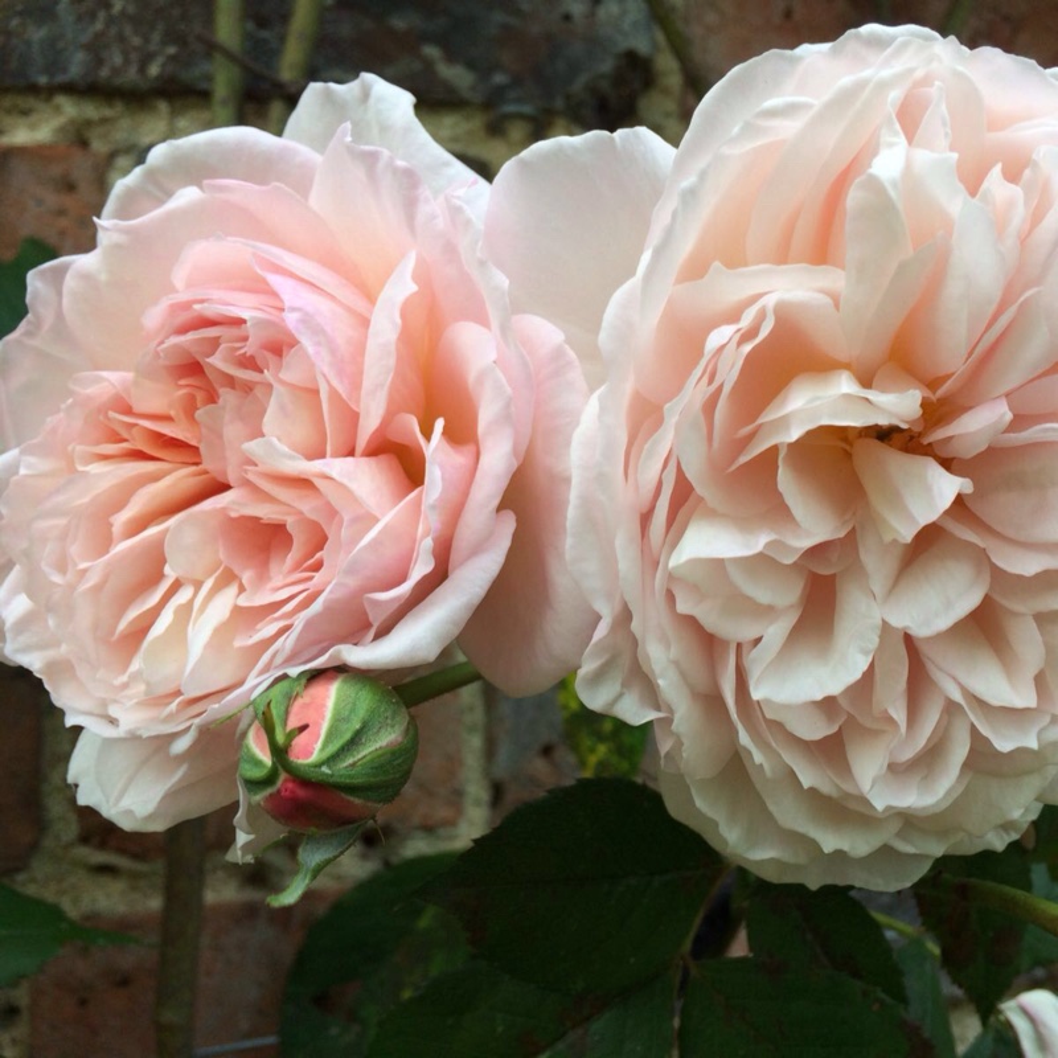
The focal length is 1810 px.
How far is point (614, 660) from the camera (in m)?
0.249
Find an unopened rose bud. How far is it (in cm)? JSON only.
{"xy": [327, 750], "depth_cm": 24.1}
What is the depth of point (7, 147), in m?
0.398
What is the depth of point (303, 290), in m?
0.256
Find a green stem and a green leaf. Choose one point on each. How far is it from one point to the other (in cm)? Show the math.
Green stem: at (437, 684), depth ≈ 28.2 cm
Green leaf: at (583, 888), depth ≈ 30.4 cm
Gap in the image plane ≈ 4.3 cm
Depth gap = 30.4 − 28.2 = 2.2 cm
Straight-line distance = √(gap in the image plane² + depth gap²) = √(4.3² + 2.2²) = 4.8 cm
